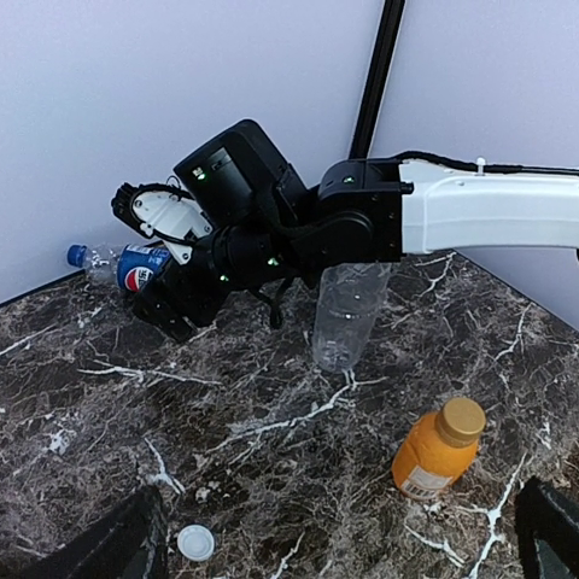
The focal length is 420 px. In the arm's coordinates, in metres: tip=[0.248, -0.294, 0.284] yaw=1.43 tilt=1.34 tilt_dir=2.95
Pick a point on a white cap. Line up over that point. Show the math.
White cap: pixel (194, 539)
Going straight down, the gripper lands: below the image
Error right in the image ≈ -0.072 m
Error up in the image ≈ 0.067 m
Image right, in the arm's axes = (cos(yaw), sin(yaw)) = (cos(1.43), sin(1.43)) = (0.140, 0.990)
Image up, in the arm's axes = (-sin(yaw), cos(yaw)) = (-0.990, 0.140)
Move = error right * image right + error up * image up = -0.072 * (0.140, 0.990) + 0.067 * (-0.990, 0.140) = (-0.076, -0.062) m
Goal = tip + move = (0.248, -0.294) + (-0.076, -0.062) = (0.172, -0.356) m
Length of the move = sqrt((-0.076)^2 + (-0.062)^2) = 0.098 m
Lined up before the move (within 0.02 m)? 0.098 >= 0.02, so no
